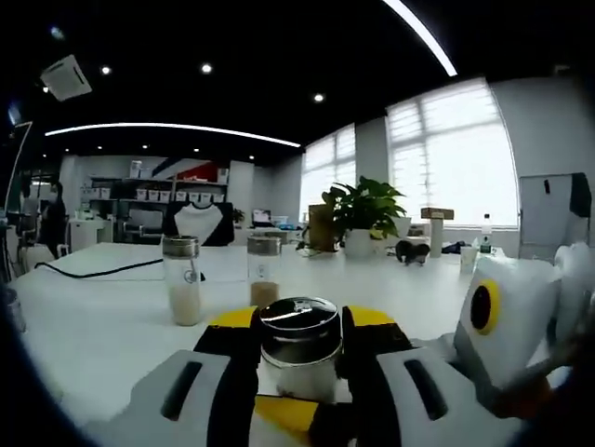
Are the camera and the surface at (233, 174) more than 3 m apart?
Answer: yes
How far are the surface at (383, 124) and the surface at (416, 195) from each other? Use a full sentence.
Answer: The distance separating the surface at (383, 124) and the surface at (416, 195) is roughly 1.2 m.
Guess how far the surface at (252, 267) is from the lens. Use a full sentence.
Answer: The surface at (252, 267) lies at roughly 0.3 m from the camera.
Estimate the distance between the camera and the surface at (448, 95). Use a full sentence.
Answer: The z-distance from the camera to the surface at (448, 95) is 1.5 m.
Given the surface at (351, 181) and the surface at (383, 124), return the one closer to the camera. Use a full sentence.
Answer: Of the surface at (383, 124) and the surface at (351, 181), the one nearer the lens is the surface at (383, 124).
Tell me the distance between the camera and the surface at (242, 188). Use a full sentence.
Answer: Looking through the camera, the surface at (242, 188) is about 5.0 m away.
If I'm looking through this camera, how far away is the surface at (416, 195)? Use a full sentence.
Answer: In camera coordinates, the surface at (416, 195) has a depth of 2.1 m.
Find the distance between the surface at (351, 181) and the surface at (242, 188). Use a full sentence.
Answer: A string stretched from the surface at (351, 181) to the surface at (242, 188) would measure 3.1 m.
